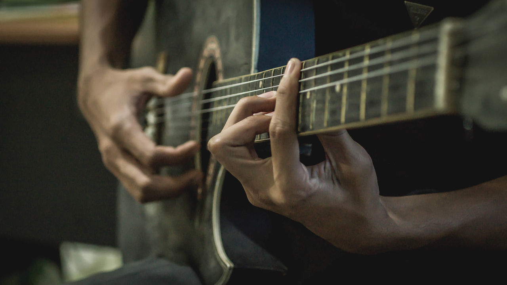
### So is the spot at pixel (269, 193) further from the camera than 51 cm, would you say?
Yes.

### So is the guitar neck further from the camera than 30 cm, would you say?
Yes.

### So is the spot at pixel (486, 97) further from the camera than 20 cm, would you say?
Yes.

